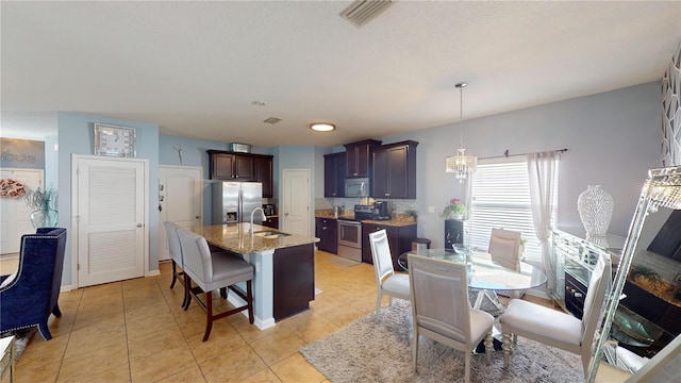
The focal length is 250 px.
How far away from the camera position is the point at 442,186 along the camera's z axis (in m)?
4.39

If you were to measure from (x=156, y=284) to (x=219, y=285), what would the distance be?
213cm

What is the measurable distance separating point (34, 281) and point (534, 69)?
504 cm

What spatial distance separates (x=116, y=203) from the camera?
3.97m

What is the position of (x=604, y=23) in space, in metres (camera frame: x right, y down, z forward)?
(1.80, -1.14, 1.73)

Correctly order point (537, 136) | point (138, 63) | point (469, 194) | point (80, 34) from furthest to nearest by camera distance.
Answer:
1. point (469, 194)
2. point (537, 136)
3. point (138, 63)
4. point (80, 34)

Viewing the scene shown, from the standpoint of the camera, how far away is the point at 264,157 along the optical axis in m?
6.32

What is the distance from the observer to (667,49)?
81.3 inches

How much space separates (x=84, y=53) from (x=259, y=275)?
2430 mm

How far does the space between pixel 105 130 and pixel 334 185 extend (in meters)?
4.20

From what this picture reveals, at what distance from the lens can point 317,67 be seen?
231cm

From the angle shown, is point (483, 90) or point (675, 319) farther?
point (483, 90)

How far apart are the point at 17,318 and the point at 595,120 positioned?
6.32m

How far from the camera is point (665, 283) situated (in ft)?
3.10

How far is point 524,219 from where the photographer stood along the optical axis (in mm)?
3578

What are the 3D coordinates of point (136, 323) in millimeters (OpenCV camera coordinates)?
(-2193, 1425, 2736)

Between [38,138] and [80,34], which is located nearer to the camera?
[80,34]

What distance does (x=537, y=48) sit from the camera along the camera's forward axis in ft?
6.57

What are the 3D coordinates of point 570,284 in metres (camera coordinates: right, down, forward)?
(2.50, 1.01, 2.76)

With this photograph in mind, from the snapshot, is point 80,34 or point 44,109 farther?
point 44,109

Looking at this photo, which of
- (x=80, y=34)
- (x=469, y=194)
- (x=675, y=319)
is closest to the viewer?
(x=675, y=319)

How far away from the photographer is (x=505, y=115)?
3.66 m

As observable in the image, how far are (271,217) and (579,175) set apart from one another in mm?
5574
